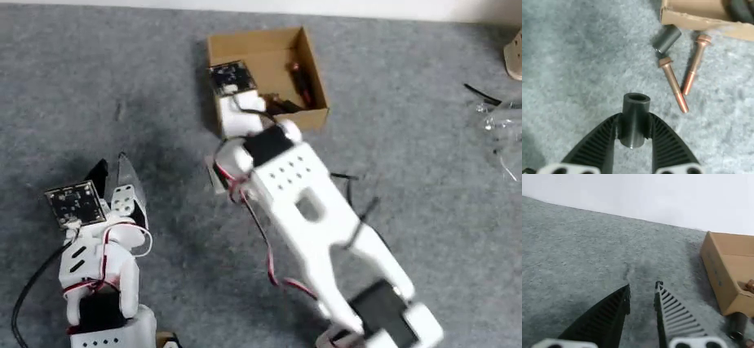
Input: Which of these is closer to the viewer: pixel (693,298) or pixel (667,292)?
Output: It looks like pixel (667,292) is nearer.
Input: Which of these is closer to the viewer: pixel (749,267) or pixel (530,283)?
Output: It looks like pixel (530,283) is nearer.
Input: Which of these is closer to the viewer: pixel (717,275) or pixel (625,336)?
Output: It looks like pixel (625,336) is nearer.
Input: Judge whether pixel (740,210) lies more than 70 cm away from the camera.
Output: No
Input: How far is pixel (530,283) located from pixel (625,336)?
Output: 16.8 cm or so.
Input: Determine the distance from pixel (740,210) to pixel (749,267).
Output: The distance is about 14.3 cm.
